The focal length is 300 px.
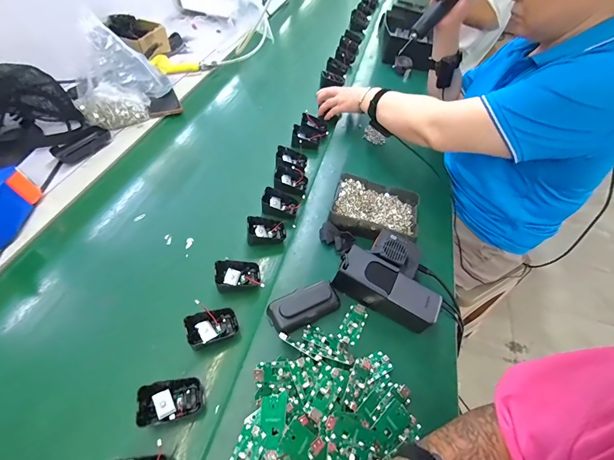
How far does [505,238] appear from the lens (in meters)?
0.674

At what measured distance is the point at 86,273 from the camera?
63.3 centimetres

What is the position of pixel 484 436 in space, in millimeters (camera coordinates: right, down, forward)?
(184, 213, 314)

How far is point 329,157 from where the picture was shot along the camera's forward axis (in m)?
0.683

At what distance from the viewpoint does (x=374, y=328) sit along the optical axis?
46.2 cm

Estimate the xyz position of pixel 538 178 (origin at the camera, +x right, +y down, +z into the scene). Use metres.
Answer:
(0.442, -0.099, 0.580)

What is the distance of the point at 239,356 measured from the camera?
1.371 feet

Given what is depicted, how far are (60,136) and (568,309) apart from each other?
1.900 meters

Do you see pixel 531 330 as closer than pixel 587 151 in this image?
No

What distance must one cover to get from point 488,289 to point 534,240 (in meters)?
0.180

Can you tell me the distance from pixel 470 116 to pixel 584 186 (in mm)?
259

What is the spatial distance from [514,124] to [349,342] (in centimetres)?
44.7

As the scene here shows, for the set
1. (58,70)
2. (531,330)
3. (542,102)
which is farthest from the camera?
(531,330)

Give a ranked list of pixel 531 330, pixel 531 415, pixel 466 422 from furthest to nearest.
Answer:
1. pixel 531 330
2. pixel 466 422
3. pixel 531 415

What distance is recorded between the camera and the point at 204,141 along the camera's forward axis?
72.4 cm

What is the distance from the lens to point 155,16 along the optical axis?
53.29 inches

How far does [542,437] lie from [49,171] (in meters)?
0.839

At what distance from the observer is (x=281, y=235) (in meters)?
0.547

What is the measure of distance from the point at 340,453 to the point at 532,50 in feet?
2.565

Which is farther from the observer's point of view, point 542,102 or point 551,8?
point 551,8

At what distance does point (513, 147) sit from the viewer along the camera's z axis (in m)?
0.526

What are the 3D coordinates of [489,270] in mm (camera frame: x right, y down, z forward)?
(439, 98, 734)

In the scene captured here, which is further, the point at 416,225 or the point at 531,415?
the point at 416,225
